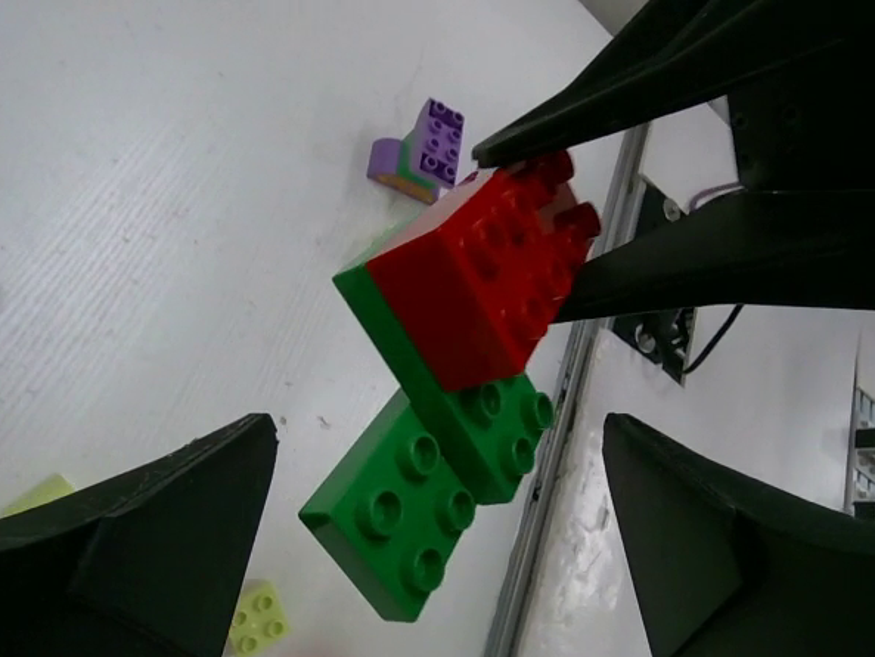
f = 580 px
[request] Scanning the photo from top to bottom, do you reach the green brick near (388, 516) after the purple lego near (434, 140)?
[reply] yes
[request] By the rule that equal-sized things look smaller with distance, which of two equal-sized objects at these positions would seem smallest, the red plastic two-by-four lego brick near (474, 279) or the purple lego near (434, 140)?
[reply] the purple lego
